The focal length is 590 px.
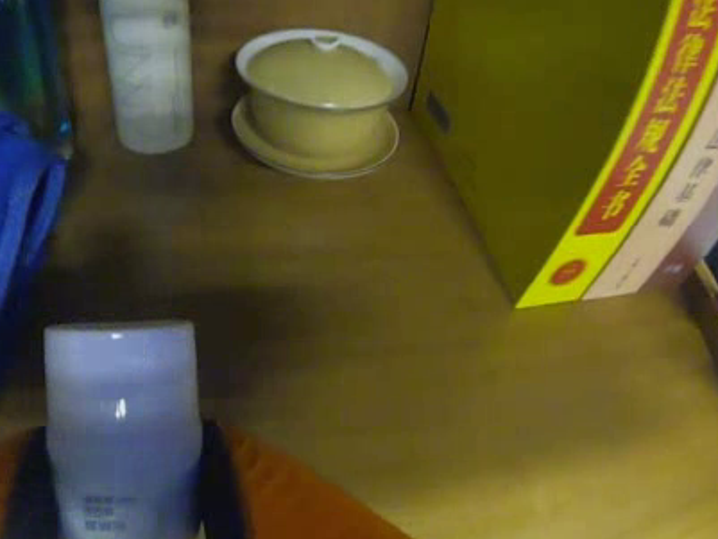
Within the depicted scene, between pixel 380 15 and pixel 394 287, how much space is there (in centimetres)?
17.9

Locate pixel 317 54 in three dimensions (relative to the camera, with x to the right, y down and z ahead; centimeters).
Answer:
(-1.6, -13.1, 29.9)

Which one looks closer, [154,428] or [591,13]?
[154,428]

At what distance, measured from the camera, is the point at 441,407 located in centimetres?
25.0

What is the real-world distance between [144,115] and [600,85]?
236mm

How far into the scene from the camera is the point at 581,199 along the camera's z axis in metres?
0.236

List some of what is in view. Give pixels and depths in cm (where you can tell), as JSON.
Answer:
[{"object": "clear pump bottle", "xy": [142, 15]}, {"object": "wooden worktop", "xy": [401, 344], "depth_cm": 26.7}, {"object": "lidded yellow ceramic cup", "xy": [319, 95], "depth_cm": 28.7}]

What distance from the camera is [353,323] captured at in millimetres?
270

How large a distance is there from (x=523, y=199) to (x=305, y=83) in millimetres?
129

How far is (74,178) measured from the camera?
295 mm

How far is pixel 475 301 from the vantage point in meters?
0.293

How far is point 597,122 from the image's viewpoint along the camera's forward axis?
0.702ft

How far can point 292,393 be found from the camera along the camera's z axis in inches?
9.43

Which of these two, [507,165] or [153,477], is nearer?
[153,477]

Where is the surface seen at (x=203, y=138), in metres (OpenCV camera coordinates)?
(-0.092, -0.091, 0.337)

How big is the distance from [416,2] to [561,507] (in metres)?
0.311

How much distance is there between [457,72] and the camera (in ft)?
1.048

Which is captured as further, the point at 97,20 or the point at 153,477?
the point at 97,20
